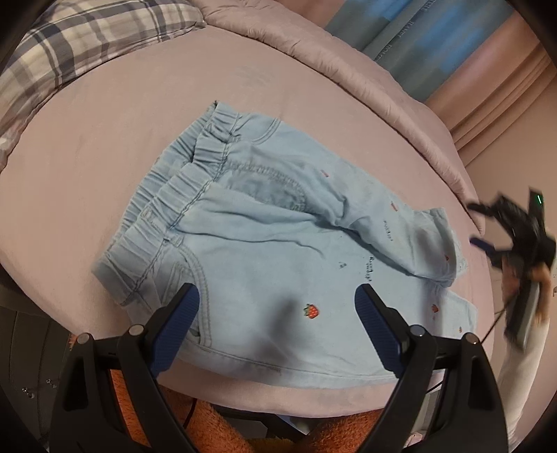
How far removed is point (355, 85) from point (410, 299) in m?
0.612

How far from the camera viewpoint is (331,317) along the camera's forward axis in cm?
19.0

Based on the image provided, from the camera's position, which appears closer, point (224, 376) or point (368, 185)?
point (224, 376)

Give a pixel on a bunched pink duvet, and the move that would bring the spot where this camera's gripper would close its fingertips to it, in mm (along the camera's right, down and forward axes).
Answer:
[331, 59], offset (162, -563, 366)

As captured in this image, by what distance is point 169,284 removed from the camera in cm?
13.2

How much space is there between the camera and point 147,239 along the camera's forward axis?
12.8 centimetres

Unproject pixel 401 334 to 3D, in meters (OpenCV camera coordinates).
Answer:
(0.047, 0.040, 0.066)

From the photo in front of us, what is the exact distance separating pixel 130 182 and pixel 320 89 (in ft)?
1.628

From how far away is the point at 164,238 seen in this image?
0.141 m

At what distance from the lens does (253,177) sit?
0.195 metres

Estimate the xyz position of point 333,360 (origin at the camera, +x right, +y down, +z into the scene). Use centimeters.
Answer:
(5.1, 12.3, 17.1)

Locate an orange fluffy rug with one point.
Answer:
(216, 425)

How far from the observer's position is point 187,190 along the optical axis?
0.520 ft

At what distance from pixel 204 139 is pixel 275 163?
7.2 centimetres

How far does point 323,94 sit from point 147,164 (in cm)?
45.3

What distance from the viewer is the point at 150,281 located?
0.120 metres

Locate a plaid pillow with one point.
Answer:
[80,45]

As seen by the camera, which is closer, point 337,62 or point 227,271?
point 227,271

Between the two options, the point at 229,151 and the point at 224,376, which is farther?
the point at 229,151

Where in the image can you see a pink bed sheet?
(104, 167)

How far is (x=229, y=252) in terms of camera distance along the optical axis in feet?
0.570
